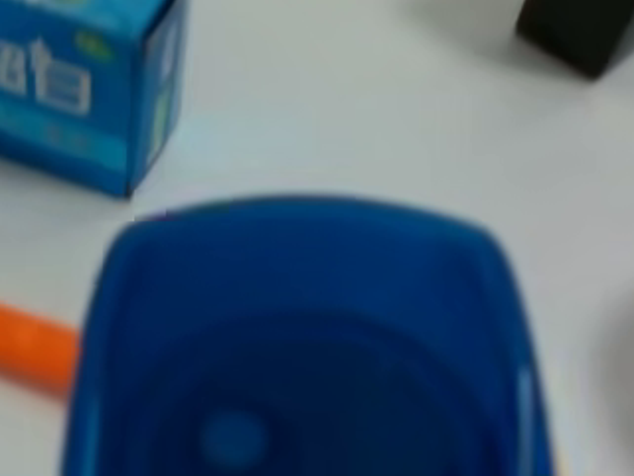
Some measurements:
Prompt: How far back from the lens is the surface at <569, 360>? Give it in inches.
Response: 12.8

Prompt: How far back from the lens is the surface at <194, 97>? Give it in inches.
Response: 14.4

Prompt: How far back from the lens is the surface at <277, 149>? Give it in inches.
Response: 14.1

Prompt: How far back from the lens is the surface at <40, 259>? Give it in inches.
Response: 12.1

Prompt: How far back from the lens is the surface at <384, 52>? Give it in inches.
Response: 15.8

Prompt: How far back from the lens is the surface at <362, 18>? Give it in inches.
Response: 16.2

